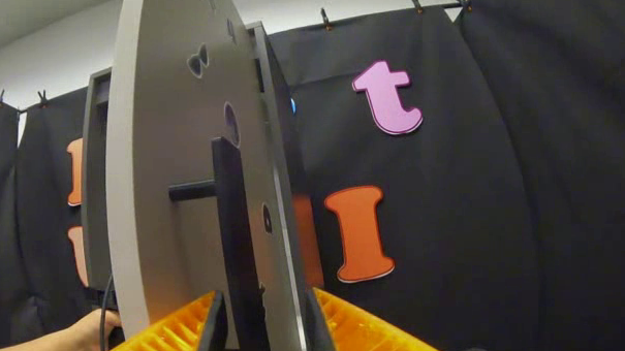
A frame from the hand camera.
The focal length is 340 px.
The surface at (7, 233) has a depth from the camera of 0.696 meters.
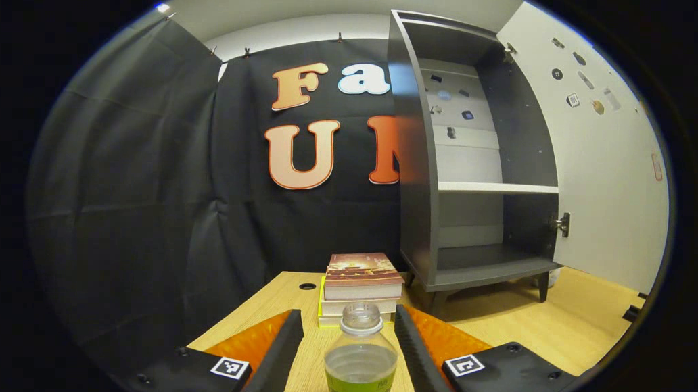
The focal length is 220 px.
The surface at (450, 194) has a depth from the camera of 0.615 meters.
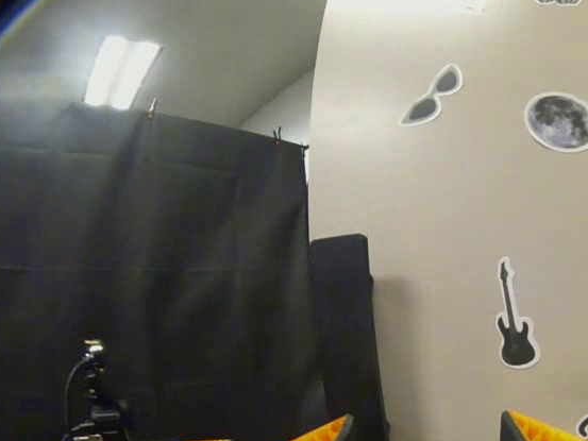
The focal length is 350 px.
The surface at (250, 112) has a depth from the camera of 2.574 meters.
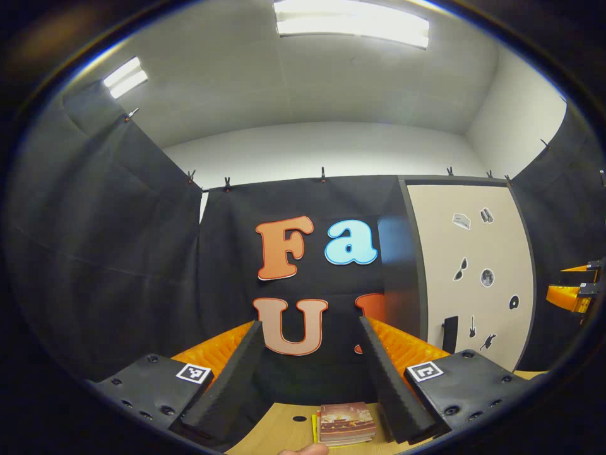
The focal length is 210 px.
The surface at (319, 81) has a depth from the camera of 1.445 meters.
